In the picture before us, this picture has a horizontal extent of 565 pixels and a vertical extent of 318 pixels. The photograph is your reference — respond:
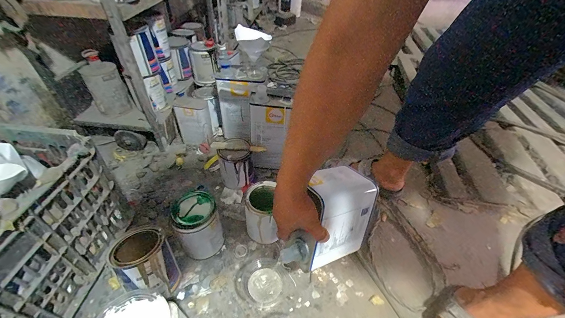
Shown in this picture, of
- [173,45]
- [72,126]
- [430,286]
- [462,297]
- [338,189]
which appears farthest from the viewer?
[173,45]

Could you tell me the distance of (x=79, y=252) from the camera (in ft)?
1.698

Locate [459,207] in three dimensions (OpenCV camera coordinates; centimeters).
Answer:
(55.9, 15.4, 79.0)

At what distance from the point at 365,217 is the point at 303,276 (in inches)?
8.91

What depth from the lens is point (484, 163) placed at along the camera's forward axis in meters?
0.912

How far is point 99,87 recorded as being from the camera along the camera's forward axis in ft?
2.601

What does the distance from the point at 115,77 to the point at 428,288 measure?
108.3 centimetres

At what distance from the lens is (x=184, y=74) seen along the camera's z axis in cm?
104.5

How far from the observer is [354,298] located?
572 mm

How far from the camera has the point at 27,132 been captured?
520mm

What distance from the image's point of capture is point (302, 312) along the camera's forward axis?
1.801ft

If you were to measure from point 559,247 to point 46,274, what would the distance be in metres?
0.862

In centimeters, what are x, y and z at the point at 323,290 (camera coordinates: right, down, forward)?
(9.6, 30.6, 58.1)

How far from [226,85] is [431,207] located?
0.743 m

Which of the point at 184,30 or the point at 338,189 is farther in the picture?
the point at 184,30

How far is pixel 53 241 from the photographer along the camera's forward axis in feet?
1.491

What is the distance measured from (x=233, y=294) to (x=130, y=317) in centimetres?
27.6

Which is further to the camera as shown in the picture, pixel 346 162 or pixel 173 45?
pixel 173 45

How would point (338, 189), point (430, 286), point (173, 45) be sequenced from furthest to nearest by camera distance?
point (173, 45) → point (430, 286) → point (338, 189)

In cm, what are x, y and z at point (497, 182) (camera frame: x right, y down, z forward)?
(74.7, 8.3, 86.8)

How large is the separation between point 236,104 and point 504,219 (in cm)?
92.2

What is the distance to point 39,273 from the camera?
1.454 ft

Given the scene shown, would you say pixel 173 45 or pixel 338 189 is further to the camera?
pixel 173 45
